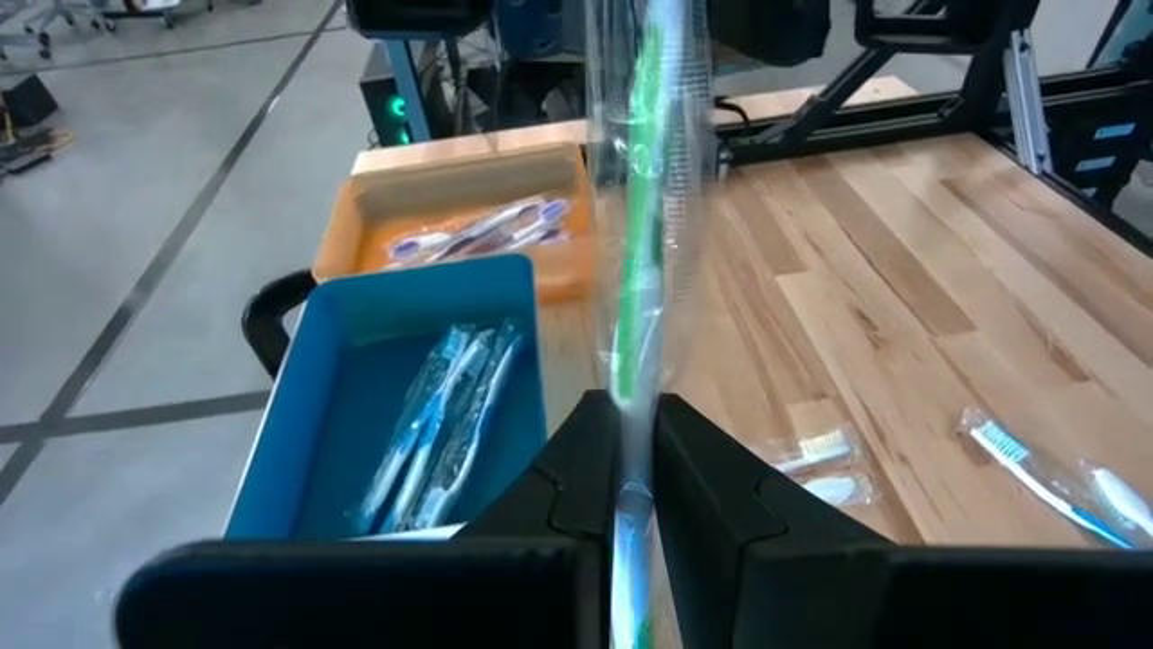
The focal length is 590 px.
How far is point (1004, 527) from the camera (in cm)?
34.6
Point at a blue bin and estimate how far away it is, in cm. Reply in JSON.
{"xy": [399, 406], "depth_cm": 46.0}
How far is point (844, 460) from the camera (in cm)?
39.0
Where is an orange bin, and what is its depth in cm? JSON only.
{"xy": [472, 231], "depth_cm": 59.5}
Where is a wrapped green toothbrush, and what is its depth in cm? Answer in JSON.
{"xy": [644, 237], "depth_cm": 9.3}
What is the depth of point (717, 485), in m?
0.071
